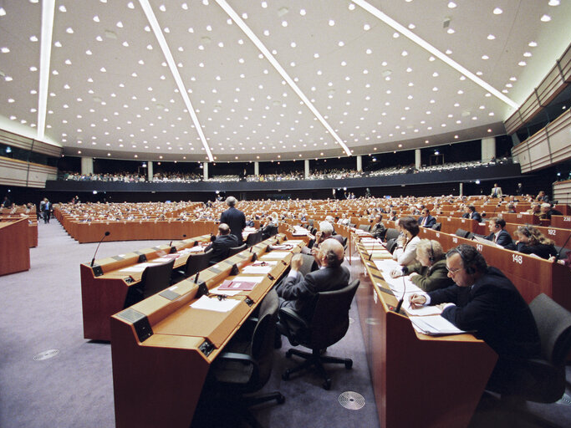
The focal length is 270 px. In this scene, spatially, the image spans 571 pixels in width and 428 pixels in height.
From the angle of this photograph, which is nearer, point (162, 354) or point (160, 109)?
point (162, 354)

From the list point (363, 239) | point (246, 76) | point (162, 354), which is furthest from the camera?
point (246, 76)

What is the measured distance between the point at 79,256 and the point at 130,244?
222 centimetres

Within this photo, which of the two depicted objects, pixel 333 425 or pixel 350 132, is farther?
pixel 350 132

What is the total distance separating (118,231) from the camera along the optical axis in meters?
10.3

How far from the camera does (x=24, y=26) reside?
1074 cm

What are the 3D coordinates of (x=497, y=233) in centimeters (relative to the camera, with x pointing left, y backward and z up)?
(-343, -421, -32)

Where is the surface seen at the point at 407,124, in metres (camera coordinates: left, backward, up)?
(-8.46, -18.20, 6.16)

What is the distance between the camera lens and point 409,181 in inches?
822

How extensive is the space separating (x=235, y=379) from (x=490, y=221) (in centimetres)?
466

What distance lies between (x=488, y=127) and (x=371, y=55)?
11113mm

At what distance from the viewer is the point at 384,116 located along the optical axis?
1721cm

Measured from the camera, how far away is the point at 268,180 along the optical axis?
89.2ft

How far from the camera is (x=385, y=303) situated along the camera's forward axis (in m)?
1.57

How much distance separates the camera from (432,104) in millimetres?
15138

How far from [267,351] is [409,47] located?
13605 mm

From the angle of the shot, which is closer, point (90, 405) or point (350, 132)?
point (90, 405)

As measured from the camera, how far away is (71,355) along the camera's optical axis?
2.61m

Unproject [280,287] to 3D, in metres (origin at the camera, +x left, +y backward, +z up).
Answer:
(0.04, -2.29, -0.64)

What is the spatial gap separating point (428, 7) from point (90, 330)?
12.6 metres

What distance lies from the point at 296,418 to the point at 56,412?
1667 mm

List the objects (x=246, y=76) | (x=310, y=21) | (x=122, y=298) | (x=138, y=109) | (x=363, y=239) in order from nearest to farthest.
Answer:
1. (x=122, y=298)
2. (x=363, y=239)
3. (x=310, y=21)
4. (x=246, y=76)
5. (x=138, y=109)

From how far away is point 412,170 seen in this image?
2106 cm
